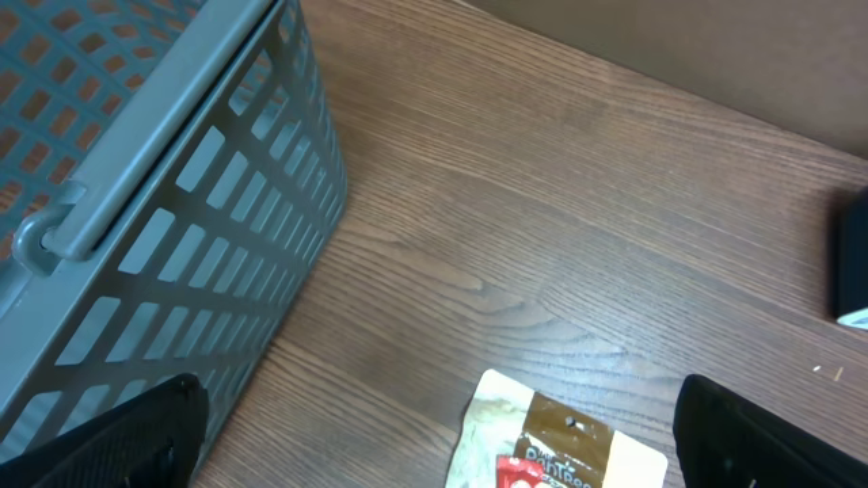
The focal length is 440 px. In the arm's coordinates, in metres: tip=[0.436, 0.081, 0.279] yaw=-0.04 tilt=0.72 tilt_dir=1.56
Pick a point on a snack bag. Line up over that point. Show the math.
Snack bag: pixel (522, 427)
Spot straight below the gripper: (441, 375)
Offset right in the picture: about 0.065 m
Offset up in the picture: about -0.039 m
Picture right, in the arm's axes = (cos(yaw), sin(yaw)) = (cos(-0.04), sin(-0.04)) = (0.999, -0.040)
Picture up, in the arm's axes = (-sin(yaw), cos(yaw)) = (0.040, 0.999)
Move = offset right * picture right + offset up * picture up = 0.065 * (0.999, -0.040) + (-0.039) * (0.040, 0.999) = (0.063, -0.042) m
Goal = tip + move = (0.436, 0.081) + (0.063, -0.042) = (0.499, 0.039) m
Distance to move = sqrt(0.063^2 + (-0.042)^2) = 0.076 m
Lined up to begin with (within 0.02 m)? 0.076 >= 0.02, so no
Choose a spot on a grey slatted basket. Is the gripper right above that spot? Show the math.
Grey slatted basket: pixel (167, 248)
Spot straight below the gripper: (441, 375)
Offset right in the picture: about -0.108 m
Offset up in the picture: about 0.051 m
Picture right, in the arm's axes = (cos(yaw), sin(yaw)) = (cos(-0.04), sin(-0.04)) = (0.999, -0.040)
Picture up, in the arm's axes = (-sin(yaw), cos(yaw)) = (0.040, 0.999)
Move = offset right * picture right + offset up * picture up = -0.108 * (0.999, -0.040) + 0.051 * (0.040, 0.999) = (-0.106, 0.055) m
Goal = tip + move = (0.436, 0.081) + (-0.106, 0.055) = (0.330, 0.136) m
Distance to move = sqrt((-0.106)^2 + 0.055^2) = 0.119 m
Lined up (within 0.02 m)? 0.119 >= 0.02, so no
